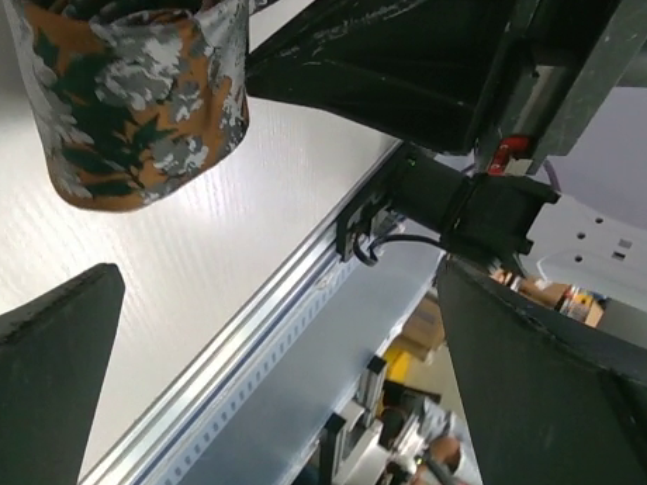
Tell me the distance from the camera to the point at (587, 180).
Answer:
32.0in.
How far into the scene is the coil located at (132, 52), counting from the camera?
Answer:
5.0in.
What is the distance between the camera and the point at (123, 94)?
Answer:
5.3in.
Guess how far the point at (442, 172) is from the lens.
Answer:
20.2in.
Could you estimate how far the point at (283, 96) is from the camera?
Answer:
7.8in.
